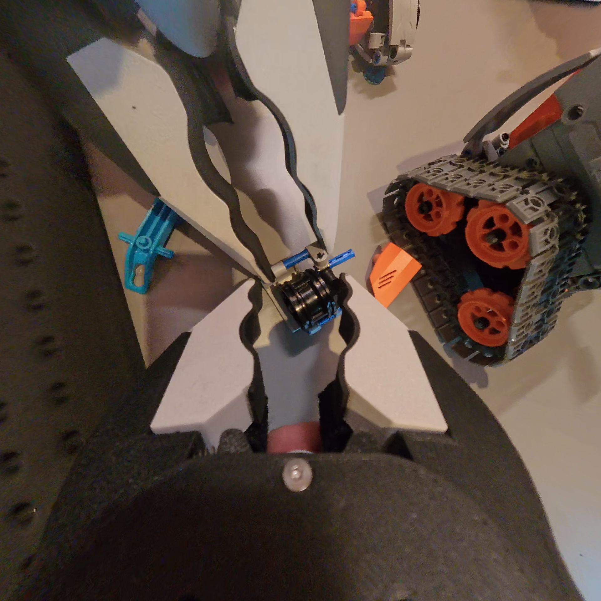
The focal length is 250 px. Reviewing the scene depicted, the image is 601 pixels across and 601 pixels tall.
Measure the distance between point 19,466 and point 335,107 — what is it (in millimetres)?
191

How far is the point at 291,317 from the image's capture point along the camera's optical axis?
5.82 inches

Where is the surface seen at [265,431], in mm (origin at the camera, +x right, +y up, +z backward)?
(-20, -76, -146)

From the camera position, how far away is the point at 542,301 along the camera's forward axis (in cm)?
12.9

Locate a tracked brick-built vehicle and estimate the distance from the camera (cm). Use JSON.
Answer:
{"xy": [487, 260], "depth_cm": 13.6}

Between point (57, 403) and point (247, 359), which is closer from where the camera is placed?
point (247, 359)

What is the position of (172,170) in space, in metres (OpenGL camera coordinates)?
(-0.047, 0.047, -0.092)

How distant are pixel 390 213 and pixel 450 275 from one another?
60 mm

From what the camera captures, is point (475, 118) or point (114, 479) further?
point (475, 118)

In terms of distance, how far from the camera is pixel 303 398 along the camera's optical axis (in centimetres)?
15.4

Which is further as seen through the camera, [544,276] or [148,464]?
[544,276]

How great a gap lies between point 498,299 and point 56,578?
190 mm

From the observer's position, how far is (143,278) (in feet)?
0.471

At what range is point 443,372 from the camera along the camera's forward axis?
77mm

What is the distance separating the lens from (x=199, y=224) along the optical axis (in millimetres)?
107

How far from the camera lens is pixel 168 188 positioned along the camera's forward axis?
0.096m

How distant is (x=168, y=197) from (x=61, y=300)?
7.6 centimetres

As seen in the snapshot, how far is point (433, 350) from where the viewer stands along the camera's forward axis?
84mm
